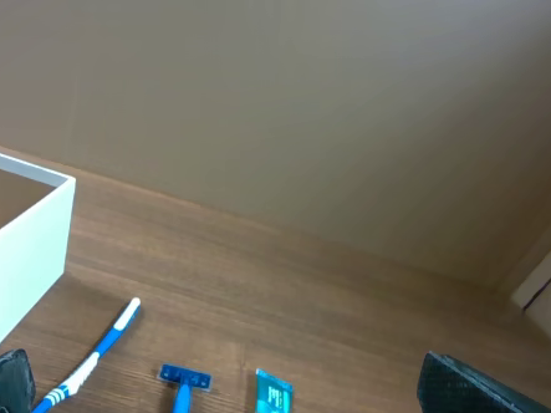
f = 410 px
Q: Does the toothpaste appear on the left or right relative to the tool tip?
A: Hmm, right.
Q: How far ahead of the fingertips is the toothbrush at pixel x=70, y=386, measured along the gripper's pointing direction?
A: The toothbrush at pixel x=70, y=386 is 13.1 centimeters ahead.
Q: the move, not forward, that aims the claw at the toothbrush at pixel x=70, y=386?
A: About 11.4 centimeters left and 14.5 centimeters down.
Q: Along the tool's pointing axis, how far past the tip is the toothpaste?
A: Roughly 16.9 centimeters ahead of the tips.
